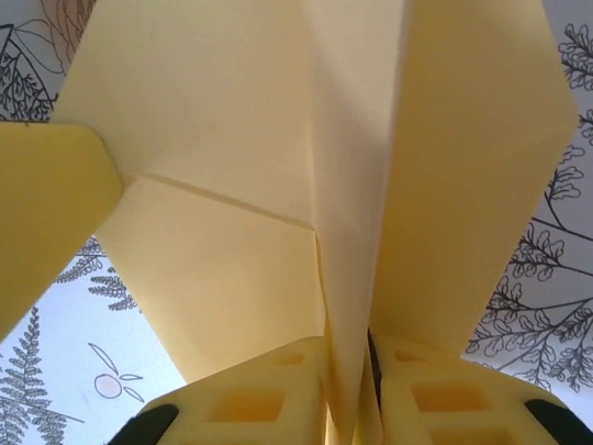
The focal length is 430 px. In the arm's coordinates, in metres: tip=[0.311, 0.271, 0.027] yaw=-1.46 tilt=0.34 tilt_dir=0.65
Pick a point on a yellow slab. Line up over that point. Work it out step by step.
Yellow slab: at (33, 213)
Where the gripper would land: (349, 354)
Error right in the picture ≈ -0.042 m
Error up in the picture ≈ 0.037 m
Picture right, in the arm's axes = (cos(yaw), sin(yaw)) = (cos(-1.46), sin(-1.46)) = (0.111, -0.994)
Picture up, in the arm's axes = (-sin(yaw), cos(yaw)) = (0.994, 0.111)
Move = error right × picture right + error up × picture up = -0.042 × (0.111, -0.994) + 0.037 × (0.994, 0.111) = (0.032, 0.046) m
New position = tip + move = (0.311, 0.271) + (0.032, 0.046) = (0.343, 0.317) m
Length of the move = √(0.032² + 0.046²) = 0.056 m
Already lined up (within 0.02 m)? 0.056 ≥ 0.02, so no
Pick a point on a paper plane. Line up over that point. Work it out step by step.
Paper plane: at (232, 92)
Where the gripper would land: (349, 354)
Error right in the picture ≈ -0.024 m
Error up in the picture ≈ 0.057 m
Picture right, in the arm's axes = (cos(yaw), sin(yaw)) = (cos(-1.46), sin(-1.46)) = (0.111, -0.994)
Picture up, in the arm's axes = (-sin(yaw), cos(yaw)) = (0.994, 0.111)
Move = error right × picture right + error up × picture up = -0.024 × (0.111, -0.994) + 0.057 × (0.994, 0.111) = (0.054, 0.030) m
New position = tip + move = (0.311, 0.271) + (0.054, 0.030) = (0.365, 0.301) m
Length of the move = √(0.054² + 0.030²) = 0.062 m
Already lined up (within 0.02 m)? 0.062 ≥ 0.02, so no
